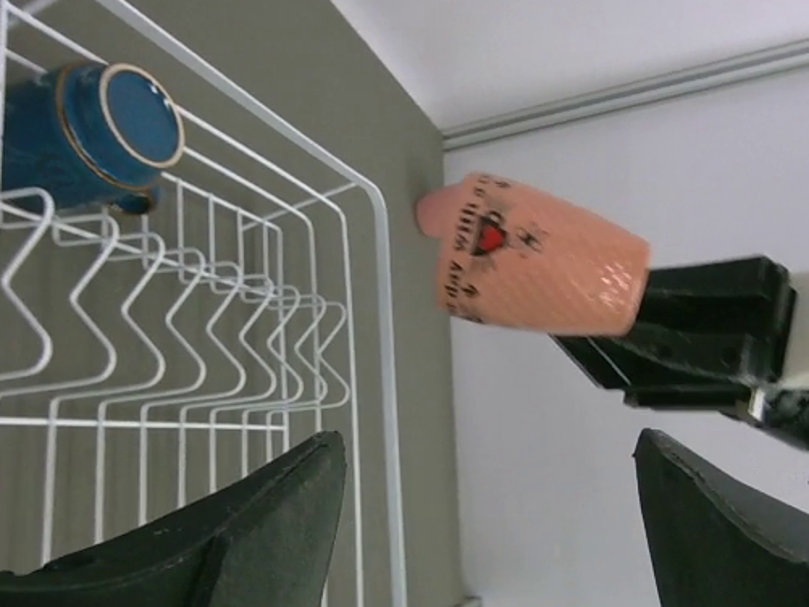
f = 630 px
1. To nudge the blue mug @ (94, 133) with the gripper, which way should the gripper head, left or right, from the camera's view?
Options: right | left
left
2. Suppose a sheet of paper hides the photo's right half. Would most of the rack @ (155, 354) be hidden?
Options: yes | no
no
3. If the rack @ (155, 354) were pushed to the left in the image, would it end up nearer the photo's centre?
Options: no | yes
no
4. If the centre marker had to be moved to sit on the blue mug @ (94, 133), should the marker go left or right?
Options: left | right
left
